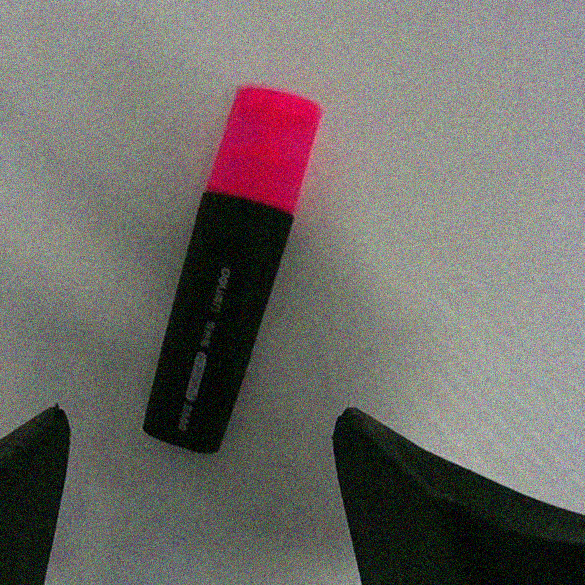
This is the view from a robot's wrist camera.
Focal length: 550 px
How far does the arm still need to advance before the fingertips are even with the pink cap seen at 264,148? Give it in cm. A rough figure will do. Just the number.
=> 6
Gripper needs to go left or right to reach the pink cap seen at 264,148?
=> right
